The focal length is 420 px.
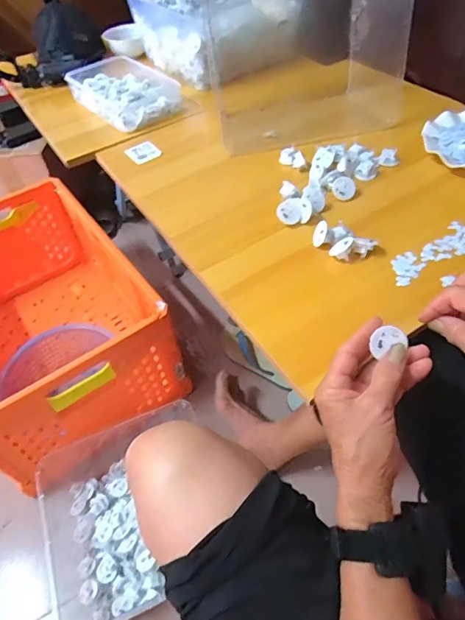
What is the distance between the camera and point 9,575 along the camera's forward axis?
88.6 centimetres

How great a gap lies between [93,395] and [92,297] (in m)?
0.49

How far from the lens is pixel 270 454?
0.80 meters

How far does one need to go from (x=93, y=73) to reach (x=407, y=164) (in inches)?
27.08

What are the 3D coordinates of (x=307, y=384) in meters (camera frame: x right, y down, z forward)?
(0.075, 0.075, 0.422)

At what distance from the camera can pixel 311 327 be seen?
472mm

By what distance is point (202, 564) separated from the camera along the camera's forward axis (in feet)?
1.09

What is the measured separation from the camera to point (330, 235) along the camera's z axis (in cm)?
54.3

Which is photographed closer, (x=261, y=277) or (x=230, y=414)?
(x=261, y=277)

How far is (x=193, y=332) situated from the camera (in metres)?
1.10

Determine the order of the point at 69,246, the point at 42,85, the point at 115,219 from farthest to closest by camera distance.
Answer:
1. the point at 115,219
2. the point at 69,246
3. the point at 42,85

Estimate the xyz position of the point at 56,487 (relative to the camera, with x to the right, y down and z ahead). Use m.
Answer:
(-0.347, 0.350, 0.832)

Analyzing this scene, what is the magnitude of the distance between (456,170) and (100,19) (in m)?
1.98

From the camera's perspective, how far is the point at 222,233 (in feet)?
1.92

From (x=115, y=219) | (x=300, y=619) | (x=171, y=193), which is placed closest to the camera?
(x=300, y=619)

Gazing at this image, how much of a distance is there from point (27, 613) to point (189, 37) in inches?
47.28

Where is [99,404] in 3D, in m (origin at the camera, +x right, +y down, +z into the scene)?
(-0.255, 0.182, 0.813)

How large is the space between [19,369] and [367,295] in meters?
0.82

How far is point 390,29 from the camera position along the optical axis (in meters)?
0.82

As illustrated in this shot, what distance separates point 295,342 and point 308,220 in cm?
19.8

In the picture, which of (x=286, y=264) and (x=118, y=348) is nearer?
(x=286, y=264)

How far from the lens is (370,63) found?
2.987ft
